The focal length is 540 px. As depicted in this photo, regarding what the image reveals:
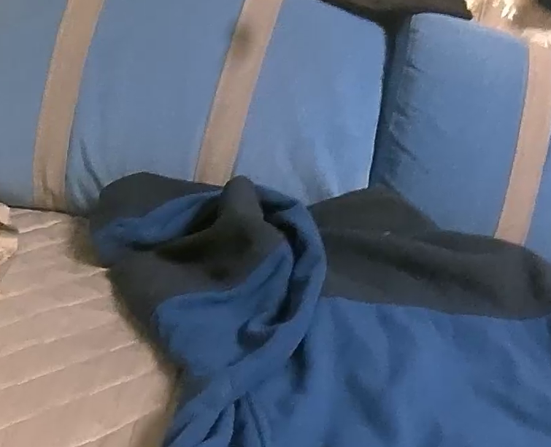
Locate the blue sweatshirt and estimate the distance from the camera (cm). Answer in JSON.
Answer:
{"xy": [408, 400], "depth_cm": 38.7}

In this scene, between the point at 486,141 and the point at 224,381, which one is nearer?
the point at 224,381

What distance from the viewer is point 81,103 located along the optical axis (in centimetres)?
58.1

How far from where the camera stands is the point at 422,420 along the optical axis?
372mm

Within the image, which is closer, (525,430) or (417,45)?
(525,430)

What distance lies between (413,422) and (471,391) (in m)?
0.080

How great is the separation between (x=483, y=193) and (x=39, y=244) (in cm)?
52.4

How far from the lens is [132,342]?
0.442 m

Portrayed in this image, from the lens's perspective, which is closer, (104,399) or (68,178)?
(104,399)

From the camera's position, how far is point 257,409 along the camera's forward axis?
35.8 cm

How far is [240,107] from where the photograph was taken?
607 millimetres

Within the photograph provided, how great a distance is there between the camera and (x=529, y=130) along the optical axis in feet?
2.033

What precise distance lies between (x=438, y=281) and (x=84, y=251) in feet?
1.245

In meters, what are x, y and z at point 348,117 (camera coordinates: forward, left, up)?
(0.632, -0.082, 0.127)

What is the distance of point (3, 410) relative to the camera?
1.140 feet

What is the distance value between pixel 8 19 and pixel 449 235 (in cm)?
57.9

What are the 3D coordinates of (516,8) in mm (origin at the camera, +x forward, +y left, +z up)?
(699, -332, 333)

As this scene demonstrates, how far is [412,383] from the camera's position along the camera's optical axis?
0.409m
